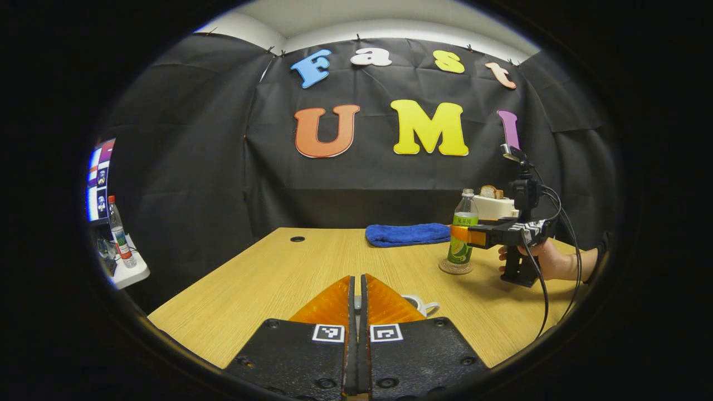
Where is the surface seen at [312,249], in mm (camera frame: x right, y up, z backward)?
(-139, -161, -530)

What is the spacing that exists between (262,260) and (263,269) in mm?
58

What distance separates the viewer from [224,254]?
0.65m

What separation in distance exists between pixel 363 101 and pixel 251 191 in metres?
0.74

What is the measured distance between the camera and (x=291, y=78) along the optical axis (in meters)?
0.72

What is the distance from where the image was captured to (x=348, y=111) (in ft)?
2.38

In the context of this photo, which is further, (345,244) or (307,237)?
(307,237)

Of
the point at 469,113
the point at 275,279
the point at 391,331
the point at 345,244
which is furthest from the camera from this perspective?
the point at 469,113

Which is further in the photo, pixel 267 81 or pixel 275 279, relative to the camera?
pixel 267 81

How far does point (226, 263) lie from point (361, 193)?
0.58m

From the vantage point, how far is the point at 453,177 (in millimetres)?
688

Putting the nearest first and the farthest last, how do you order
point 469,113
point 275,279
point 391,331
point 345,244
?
point 391,331 < point 275,279 < point 345,244 < point 469,113

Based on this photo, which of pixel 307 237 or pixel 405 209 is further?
pixel 405 209

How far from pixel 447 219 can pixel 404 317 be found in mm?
753

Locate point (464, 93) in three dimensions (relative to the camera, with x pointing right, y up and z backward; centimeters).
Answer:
(56.9, 66.8, -63.6)

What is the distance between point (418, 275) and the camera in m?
0.36

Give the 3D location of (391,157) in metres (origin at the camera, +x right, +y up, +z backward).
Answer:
(0.144, 0.226, -0.715)

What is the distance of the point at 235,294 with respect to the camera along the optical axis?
9.89 inches

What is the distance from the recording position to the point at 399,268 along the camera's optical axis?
0.40m

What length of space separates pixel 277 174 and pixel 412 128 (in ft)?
2.16

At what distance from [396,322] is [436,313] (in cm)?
22.6

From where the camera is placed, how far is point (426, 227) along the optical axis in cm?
62.3

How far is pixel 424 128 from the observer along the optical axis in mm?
679
